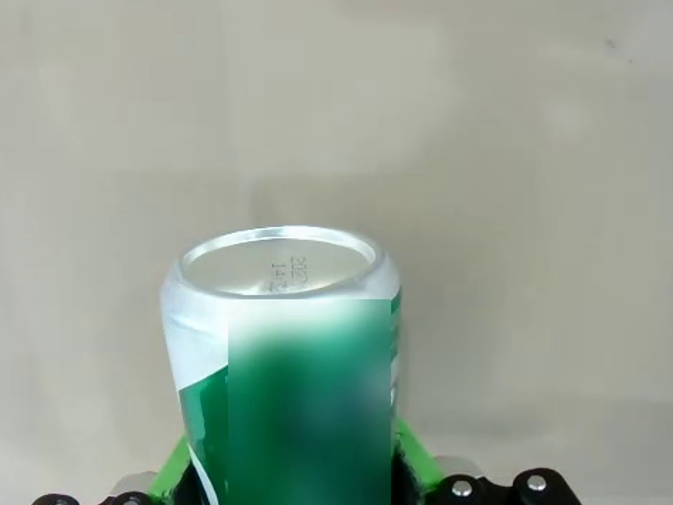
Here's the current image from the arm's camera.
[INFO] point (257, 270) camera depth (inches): 4.2
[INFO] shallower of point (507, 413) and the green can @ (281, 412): green can @ (281, 412)
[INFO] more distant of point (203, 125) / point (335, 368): point (203, 125)
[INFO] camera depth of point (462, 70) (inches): 5.0
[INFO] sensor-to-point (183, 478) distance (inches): 4.3
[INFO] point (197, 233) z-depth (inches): 6.3
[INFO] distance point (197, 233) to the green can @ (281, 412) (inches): 3.2
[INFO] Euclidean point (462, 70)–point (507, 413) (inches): 4.5
